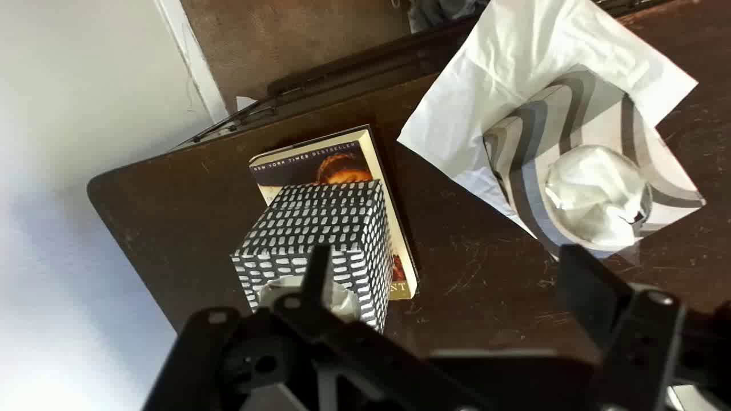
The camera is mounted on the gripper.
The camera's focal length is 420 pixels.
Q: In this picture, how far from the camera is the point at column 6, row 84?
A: About 0.691 meters.
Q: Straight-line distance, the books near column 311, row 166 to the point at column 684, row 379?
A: About 0.363 meters.
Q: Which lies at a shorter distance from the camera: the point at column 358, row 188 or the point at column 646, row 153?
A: The point at column 646, row 153.
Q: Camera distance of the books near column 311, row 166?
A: About 0.435 meters.
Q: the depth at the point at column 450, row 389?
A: About 0.075 meters.
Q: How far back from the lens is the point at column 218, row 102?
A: About 1.167 meters.
